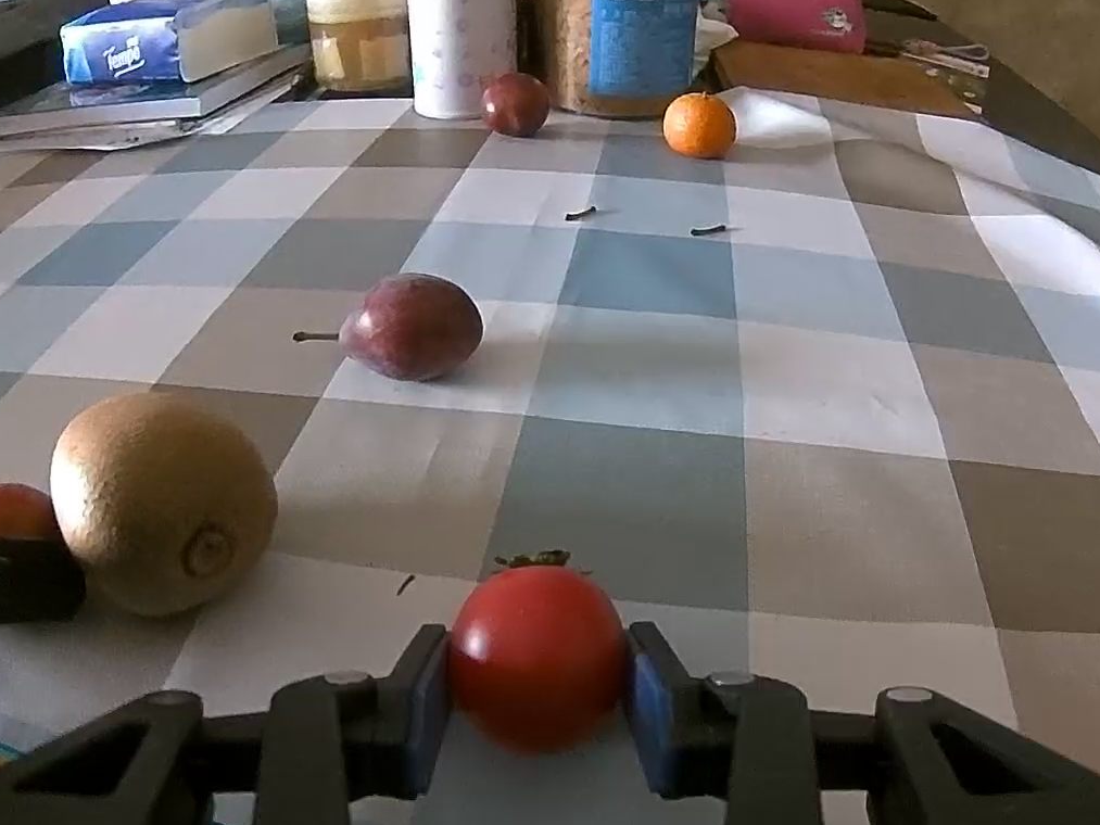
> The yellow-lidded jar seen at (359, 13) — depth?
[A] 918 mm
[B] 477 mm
B
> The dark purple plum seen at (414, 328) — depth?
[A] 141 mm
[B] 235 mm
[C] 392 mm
B
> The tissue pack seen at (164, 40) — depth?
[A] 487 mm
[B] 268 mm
A
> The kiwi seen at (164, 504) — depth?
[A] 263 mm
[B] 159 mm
B
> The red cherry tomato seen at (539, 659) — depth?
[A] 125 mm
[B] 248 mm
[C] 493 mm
A
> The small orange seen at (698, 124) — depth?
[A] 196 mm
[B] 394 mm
B
